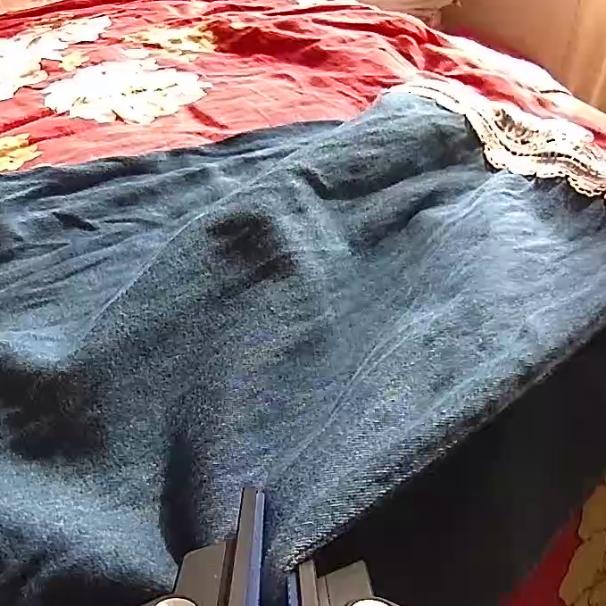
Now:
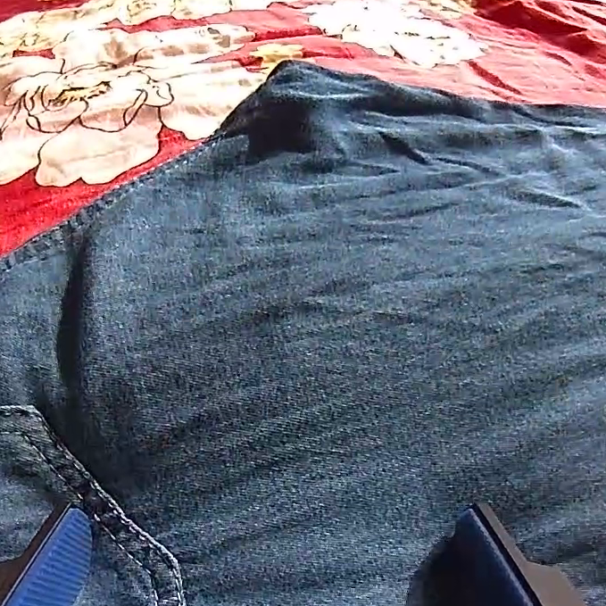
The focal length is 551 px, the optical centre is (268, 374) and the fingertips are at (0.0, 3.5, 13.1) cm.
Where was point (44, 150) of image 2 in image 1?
out of view
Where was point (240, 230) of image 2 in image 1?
out of view
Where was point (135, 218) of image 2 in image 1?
out of view
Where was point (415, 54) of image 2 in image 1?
[136, 113]
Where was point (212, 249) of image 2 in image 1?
out of view
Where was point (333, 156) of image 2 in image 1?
[13, 245]
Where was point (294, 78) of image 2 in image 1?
out of view
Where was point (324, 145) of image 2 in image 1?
[4, 239]
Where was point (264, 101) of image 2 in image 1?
out of view
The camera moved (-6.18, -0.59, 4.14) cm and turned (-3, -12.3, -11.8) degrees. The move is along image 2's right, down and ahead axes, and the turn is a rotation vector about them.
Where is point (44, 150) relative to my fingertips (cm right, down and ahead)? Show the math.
In image 1: out of view, so can't triangulate
Estimated depth ≈ 18.6 cm
Right of the camera ≈ -8.6 cm
Down from the camera ≈ -8.6 cm
From the fingertips = (right, down, depth) - fingertips = (-8.6, -8.6, 18.6) - (0.0, 3.5, 13.1) = (-8.6, -12.1, 5.5) cm
Would the fingertips close on that exact spot? no
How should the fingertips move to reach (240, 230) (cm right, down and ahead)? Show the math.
In image 1: out of view, so can't triangulate
Estimated depth ≈ 14.3 cm
Right of the camera = (x - centre x) × depth / focal length = (240 - 268) × 14.3 / 551 = -0.7 cm
Down from the camera = (y - centre y) × depth / focal length = (230 - 374) × 14.3 / 551 = -3.7 cm
From the fingertips = (right, down, depth) - fingertips = (-0.7, -3.7, 14.3) - (0.0, 3.5, 13.1) = (-0.7, -7.2, 1.2) cm
Would the fingertips close on that exact spot? no
